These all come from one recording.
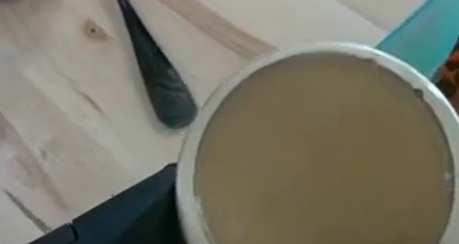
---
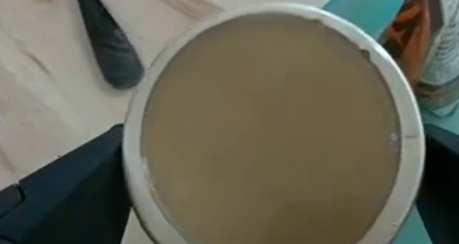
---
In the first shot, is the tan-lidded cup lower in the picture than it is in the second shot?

Yes.

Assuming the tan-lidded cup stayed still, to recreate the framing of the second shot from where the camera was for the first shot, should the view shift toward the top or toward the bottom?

Toward the bottom.

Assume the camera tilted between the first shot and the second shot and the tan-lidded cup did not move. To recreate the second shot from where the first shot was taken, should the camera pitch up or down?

Down.

